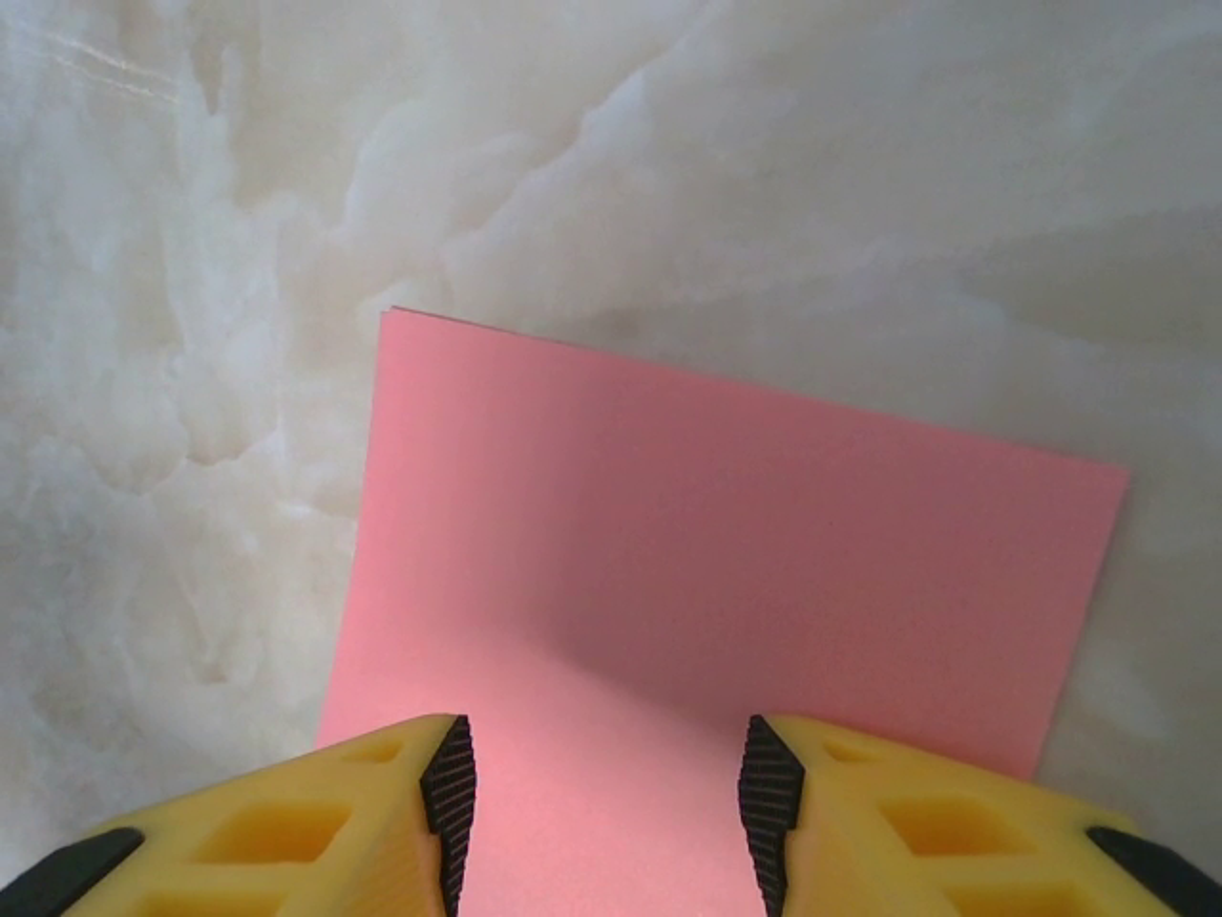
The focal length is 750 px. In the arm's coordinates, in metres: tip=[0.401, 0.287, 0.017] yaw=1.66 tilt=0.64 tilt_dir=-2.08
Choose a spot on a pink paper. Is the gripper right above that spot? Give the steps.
Pink paper: at (621, 554)
Spot straight below the gripper: (646, 726)
Offset right in the picture ≈ -0.003 m
Offset up in the picture ≈ 0.023 m
Picture right, in the arm's axes = (cos(yaw), sin(yaw)) = (cos(1.66), sin(1.66)) = (-0.089, 0.996)
Picture up, in the arm's axes = (-sin(yaw), cos(yaw)) = (-0.996, -0.089)
Move = offset right × picture right + offset up × picture up = -0.003 × (-0.089, 0.996) + 0.023 × (-0.996, -0.089) = (-0.023, -0.005) m
New position = tip + move = (0.401, 0.287) + (-0.023, -0.005) = (0.378, 0.282) m
Length of the move = √((-0.023)² + (-0.005)²) = 0.024 m
Lined up (within 0.02 m)? 0.024 ≥ 0.02, so no
